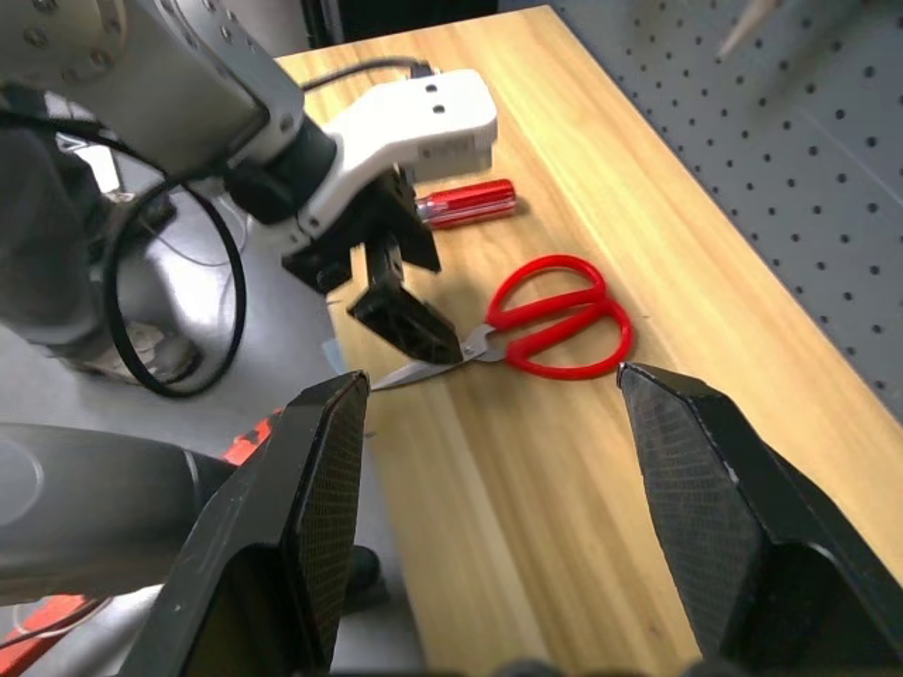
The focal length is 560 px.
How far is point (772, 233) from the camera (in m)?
0.358
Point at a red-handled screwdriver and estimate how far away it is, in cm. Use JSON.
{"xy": [466, 205], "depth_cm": 38.5}
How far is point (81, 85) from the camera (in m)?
0.182
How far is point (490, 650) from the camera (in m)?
0.256
